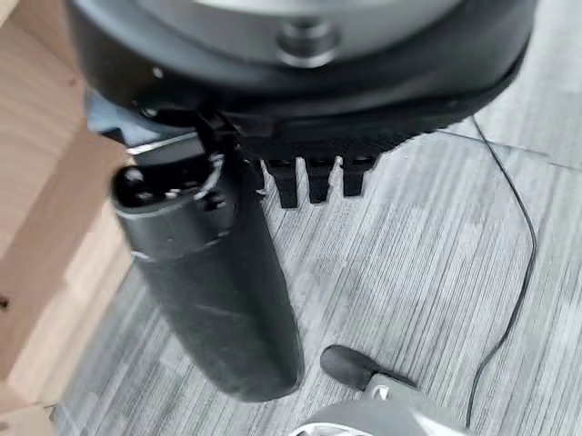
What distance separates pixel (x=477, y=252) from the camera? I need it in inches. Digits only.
21.2

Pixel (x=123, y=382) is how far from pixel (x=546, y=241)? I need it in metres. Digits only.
0.923

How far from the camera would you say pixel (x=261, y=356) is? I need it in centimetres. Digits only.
8.5

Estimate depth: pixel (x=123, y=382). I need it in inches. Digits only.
24.3

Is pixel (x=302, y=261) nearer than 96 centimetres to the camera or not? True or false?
True.

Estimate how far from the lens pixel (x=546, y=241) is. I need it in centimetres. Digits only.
51.7

